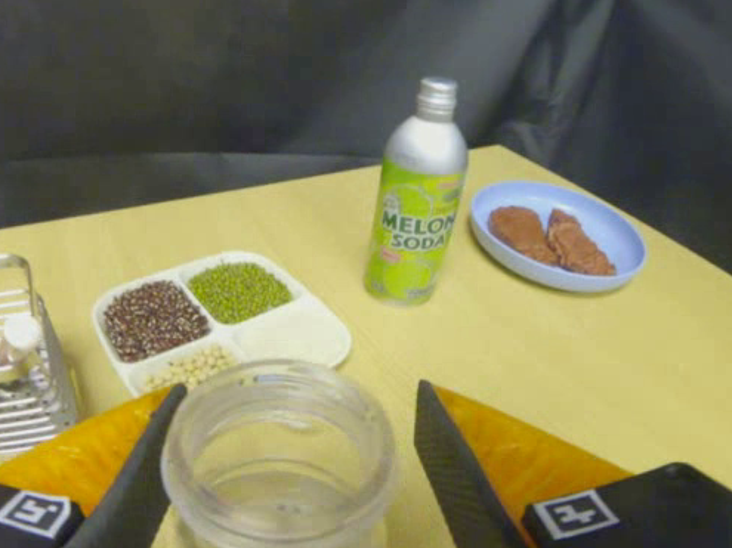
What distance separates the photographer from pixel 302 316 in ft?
1.094

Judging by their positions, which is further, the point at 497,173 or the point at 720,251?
the point at 720,251

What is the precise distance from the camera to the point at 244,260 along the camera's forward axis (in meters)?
0.381

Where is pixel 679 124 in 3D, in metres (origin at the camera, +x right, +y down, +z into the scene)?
(0.677, -0.327, 0.823)

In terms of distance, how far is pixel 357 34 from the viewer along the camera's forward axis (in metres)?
0.587

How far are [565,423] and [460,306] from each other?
0.143m

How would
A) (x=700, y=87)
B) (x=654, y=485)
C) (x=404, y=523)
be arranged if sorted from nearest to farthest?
(x=654, y=485), (x=404, y=523), (x=700, y=87)

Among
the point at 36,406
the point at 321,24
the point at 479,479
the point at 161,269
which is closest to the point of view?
the point at 479,479

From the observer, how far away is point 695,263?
0.469 m

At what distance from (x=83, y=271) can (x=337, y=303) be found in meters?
0.215

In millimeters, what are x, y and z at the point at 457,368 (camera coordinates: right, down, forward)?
(65, 78, 334)

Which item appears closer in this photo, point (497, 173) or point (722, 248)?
point (497, 173)

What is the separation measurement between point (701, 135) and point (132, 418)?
1.085 meters

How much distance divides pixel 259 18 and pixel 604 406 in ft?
1.959

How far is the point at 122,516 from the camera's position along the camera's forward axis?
0.081 meters

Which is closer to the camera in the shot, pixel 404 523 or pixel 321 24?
pixel 404 523

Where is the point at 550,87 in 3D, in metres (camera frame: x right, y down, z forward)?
(0.367, -0.396, 0.821)

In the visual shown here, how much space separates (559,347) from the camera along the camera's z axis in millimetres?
362

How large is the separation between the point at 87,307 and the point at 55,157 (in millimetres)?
317

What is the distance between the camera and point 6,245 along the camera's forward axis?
0.363 meters

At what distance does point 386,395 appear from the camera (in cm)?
30.7

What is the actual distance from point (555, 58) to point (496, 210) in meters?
0.529

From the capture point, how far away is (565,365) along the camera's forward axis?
346 mm
